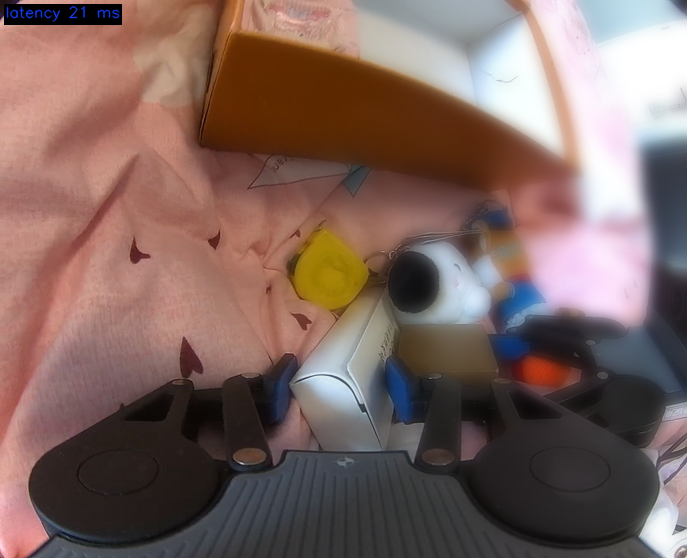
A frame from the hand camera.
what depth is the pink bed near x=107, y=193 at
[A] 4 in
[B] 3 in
A
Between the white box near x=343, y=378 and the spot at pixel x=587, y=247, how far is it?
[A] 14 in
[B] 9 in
A
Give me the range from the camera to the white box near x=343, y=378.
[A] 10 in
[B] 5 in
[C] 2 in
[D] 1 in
B
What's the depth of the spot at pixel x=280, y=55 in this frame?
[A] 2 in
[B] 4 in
B
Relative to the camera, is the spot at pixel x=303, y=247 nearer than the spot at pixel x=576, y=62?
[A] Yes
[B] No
A
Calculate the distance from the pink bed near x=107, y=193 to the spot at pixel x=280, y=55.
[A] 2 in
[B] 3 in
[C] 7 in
B
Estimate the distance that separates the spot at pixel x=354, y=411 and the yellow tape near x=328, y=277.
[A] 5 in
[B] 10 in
A
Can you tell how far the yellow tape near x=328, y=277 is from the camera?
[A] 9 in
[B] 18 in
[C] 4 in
A
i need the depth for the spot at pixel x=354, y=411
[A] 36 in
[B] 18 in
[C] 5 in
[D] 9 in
C
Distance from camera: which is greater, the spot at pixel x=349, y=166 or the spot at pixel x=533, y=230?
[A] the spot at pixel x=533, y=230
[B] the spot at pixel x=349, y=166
A
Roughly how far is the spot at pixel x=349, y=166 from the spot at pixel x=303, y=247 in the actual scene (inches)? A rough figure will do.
3 in
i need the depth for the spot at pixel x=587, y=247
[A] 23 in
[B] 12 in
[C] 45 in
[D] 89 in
B
